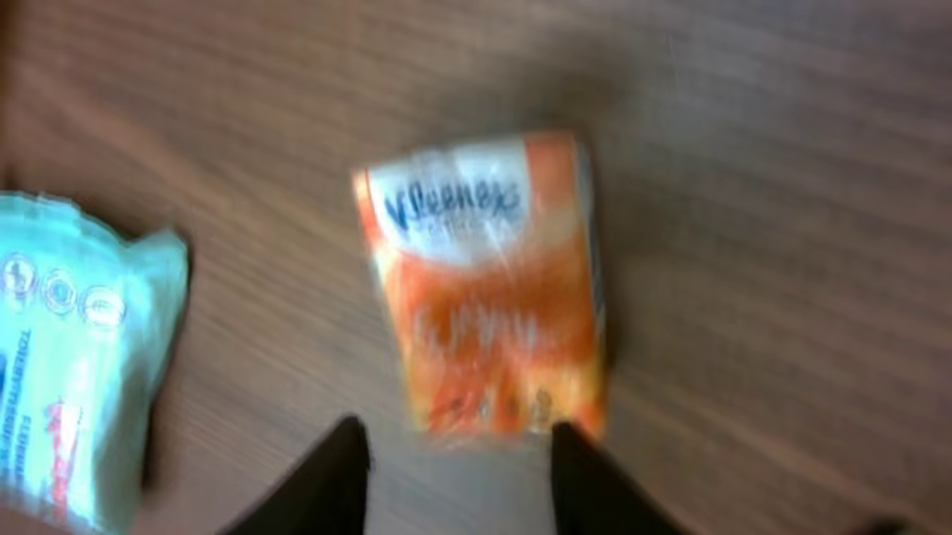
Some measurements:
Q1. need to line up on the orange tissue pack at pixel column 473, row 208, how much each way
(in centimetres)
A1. Right 0.0 centimeters, up 3.9 centimeters

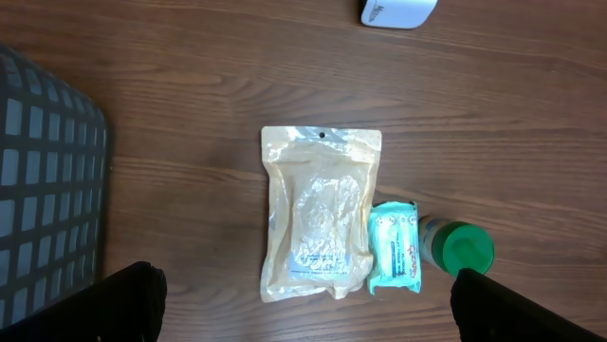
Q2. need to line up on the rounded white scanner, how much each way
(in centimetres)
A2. Right 10.8 centimeters, up 8.1 centimeters

